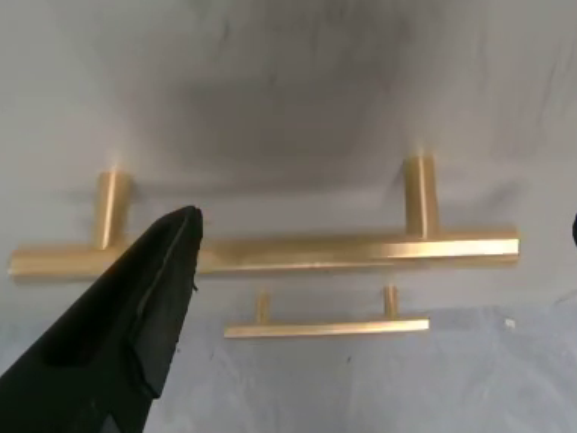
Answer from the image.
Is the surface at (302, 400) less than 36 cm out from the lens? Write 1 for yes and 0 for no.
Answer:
0
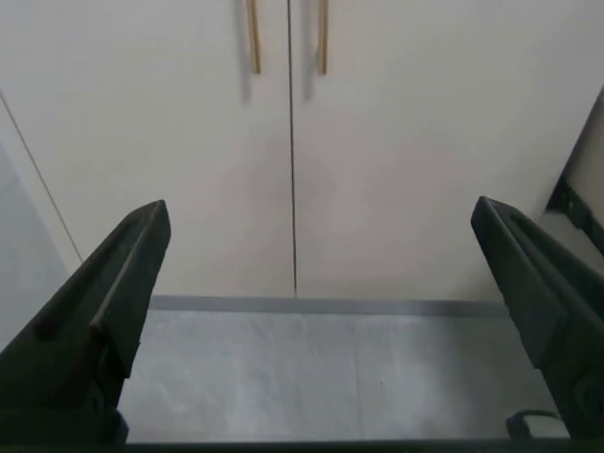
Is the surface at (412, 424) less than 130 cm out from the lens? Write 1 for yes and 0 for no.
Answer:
1
